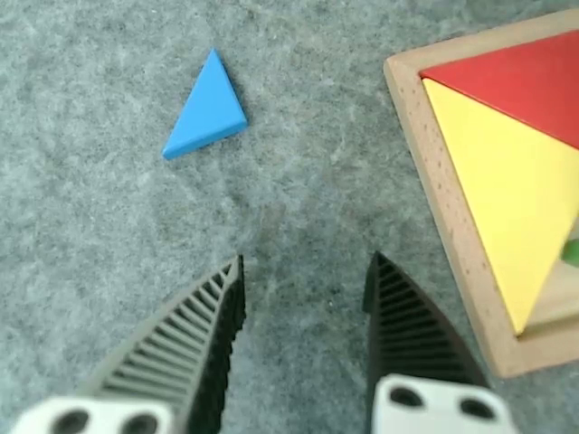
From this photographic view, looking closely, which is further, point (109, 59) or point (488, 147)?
point (109, 59)

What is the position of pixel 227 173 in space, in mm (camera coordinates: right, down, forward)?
(-19, -14, 152)

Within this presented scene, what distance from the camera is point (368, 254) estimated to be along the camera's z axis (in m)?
0.144

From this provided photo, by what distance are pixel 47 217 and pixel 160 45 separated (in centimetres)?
7.9

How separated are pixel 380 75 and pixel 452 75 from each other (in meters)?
0.025

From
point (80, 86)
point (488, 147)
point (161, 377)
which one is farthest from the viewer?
point (80, 86)

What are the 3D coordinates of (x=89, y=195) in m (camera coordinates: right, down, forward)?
(-0.071, -0.006, 0.154)

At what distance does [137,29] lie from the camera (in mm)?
165

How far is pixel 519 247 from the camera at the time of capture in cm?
13.4

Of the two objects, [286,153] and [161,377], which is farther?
[286,153]

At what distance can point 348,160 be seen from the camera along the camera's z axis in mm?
150

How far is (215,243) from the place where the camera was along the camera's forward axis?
0.148 m

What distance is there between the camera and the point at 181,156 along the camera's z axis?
0.155 metres

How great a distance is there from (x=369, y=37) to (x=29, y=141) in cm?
13.7

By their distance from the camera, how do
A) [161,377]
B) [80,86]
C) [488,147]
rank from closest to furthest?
[161,377] < [488,147] < [80,86]

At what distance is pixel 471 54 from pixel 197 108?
0.101 m

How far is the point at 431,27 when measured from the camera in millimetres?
157

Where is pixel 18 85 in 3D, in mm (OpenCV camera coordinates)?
(-104, -50, 165)

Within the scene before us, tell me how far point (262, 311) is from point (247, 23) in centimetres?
11.0

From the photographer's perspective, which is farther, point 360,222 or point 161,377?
point 360,222

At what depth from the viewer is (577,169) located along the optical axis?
13.7cm

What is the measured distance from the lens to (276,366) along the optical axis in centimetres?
14.1

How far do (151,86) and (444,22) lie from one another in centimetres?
11.5
